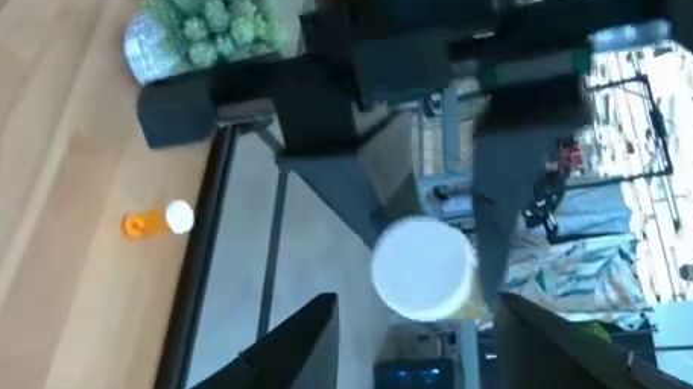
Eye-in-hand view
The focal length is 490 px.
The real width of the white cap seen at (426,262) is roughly 3 centimeters.
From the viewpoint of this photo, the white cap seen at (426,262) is 14 centimeters away.
